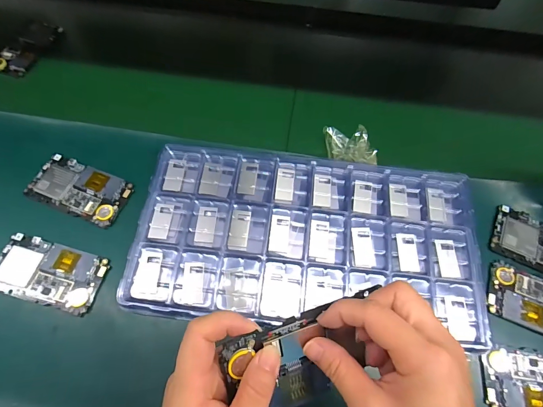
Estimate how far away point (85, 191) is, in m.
0.396
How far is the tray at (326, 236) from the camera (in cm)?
36.6
